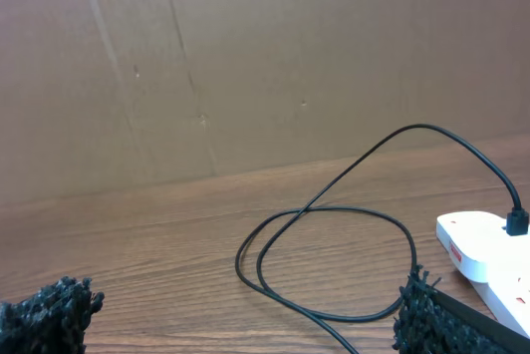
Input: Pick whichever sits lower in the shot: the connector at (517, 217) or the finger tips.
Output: The finger tips.
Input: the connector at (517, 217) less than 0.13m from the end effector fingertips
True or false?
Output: False.
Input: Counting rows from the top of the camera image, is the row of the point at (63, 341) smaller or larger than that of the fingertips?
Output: Larger.
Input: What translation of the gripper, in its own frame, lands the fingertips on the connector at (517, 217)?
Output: 0.222m right; 0.069m down; 0.157m forward.
